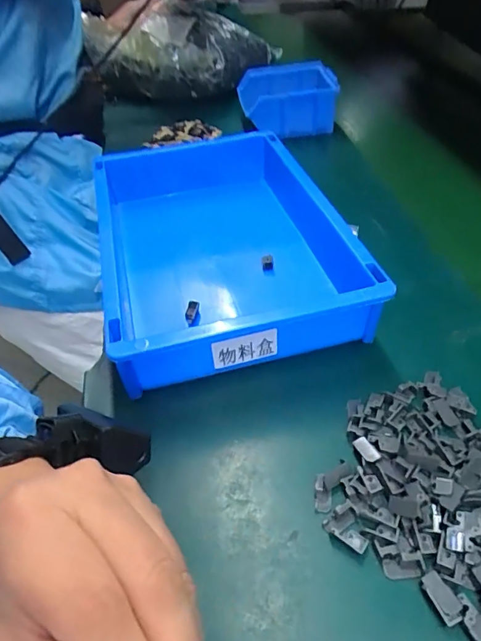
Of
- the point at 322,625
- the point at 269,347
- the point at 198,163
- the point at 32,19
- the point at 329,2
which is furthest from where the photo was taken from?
the point at 329,2

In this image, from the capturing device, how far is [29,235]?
71.4 cm

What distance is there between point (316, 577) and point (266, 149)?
0.438 m

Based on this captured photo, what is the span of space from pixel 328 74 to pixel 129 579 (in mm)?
774

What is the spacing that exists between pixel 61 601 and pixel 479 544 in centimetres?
23.7

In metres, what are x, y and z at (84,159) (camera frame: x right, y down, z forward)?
(-0.254, -0.262, 0.752)

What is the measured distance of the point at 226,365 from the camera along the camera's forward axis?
358mm

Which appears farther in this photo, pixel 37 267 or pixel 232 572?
pixel 37 267

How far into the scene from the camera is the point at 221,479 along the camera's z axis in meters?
0.309

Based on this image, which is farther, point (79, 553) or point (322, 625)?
point (322, 625)

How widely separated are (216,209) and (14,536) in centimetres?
45.7

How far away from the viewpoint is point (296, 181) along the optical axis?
0.473 metres

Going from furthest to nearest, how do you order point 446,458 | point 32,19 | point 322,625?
point 32,19 > point 446,458 > point 322,625

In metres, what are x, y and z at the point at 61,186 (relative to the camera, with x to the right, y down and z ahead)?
(-0.284, -0.213, 0.735)

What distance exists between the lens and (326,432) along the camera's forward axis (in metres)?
0.334

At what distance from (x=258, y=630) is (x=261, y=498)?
0.240 ft

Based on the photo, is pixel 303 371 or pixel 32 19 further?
pixel 32 19

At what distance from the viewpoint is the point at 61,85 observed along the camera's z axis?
735mm

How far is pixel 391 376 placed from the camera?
35.5cm

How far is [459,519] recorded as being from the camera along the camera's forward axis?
271 mm

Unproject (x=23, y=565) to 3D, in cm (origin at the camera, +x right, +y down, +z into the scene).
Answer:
(-6.1, 6.9, 13.0)

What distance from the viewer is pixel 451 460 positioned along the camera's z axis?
0.991 ft

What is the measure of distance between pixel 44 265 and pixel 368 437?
588 mm
